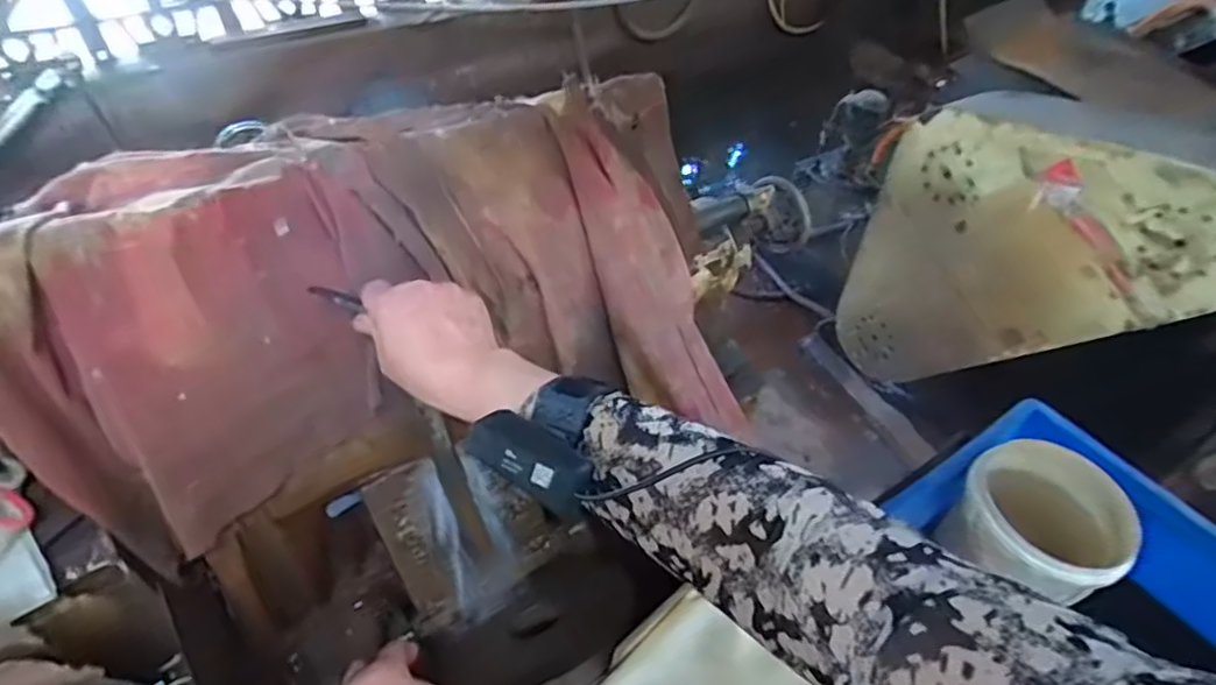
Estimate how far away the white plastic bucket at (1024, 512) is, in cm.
73.8
